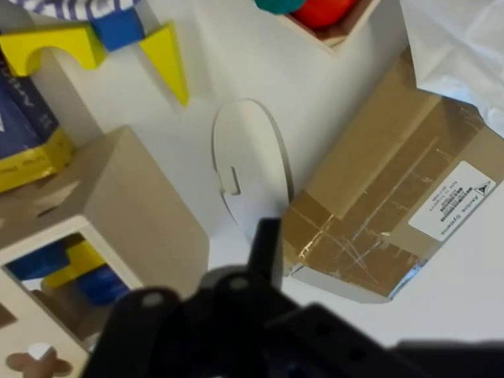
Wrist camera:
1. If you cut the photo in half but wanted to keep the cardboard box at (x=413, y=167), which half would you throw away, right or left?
left
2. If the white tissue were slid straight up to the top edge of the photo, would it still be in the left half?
no
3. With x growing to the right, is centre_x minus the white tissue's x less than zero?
yes
